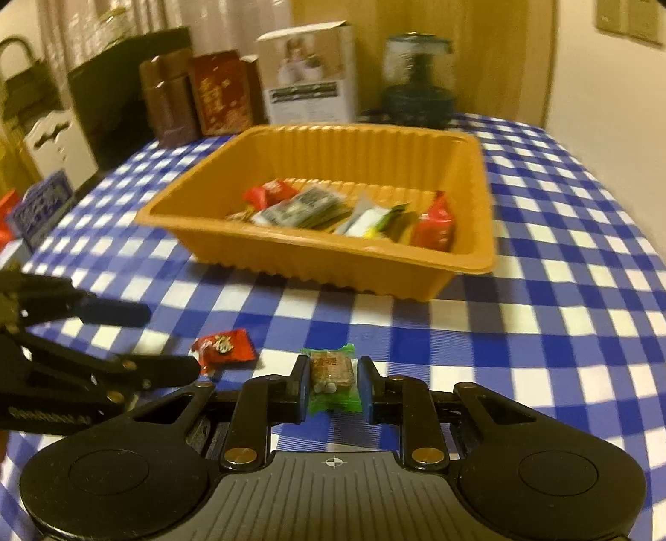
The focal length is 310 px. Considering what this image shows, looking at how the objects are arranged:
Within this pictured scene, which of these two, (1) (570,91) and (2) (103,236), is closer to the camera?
(2) (103,236)

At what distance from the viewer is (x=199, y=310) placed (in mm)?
234

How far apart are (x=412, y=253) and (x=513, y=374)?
0.335ft

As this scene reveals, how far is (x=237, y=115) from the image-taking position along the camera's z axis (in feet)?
1.641

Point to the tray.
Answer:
[335, 257]

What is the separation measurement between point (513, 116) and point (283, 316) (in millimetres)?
604

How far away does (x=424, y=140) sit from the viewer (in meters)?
0.300

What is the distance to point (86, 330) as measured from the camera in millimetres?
223

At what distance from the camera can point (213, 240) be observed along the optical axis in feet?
0.754

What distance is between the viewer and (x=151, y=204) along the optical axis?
0.239 metres

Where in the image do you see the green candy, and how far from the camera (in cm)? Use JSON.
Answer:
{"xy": [333, 375], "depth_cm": 12.4}

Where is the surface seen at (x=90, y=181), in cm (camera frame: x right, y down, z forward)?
(-113.0, -43.3, 113.7)

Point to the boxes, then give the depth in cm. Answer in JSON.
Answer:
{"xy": [307, 78], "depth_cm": 41.6}

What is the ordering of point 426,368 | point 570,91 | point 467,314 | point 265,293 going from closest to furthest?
point 426,368
point 467,314
point 265,293
point 570,91

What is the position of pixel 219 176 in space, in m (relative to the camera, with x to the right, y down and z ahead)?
(-0.118, -0.099, 0.310)

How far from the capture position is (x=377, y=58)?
48.9 centimetres

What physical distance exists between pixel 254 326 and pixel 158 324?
3.37 inches

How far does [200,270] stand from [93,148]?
34.99 inches

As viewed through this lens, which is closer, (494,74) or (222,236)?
(222,236)

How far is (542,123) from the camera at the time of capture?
0.504 meters
